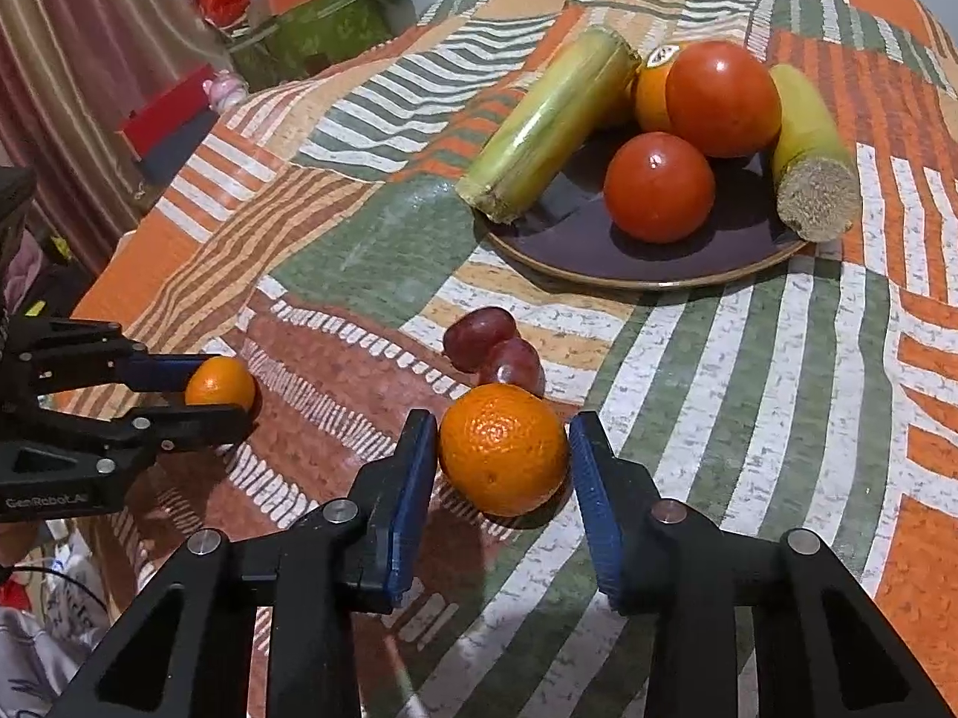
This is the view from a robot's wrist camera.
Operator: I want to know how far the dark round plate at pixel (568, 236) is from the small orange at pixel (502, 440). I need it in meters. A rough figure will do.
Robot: 0.12 meters
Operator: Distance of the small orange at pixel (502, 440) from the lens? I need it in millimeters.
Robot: 110 millimeters
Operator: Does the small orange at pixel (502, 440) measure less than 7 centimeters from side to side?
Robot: Yep
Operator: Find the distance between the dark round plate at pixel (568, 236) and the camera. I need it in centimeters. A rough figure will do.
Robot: 20 centimeters
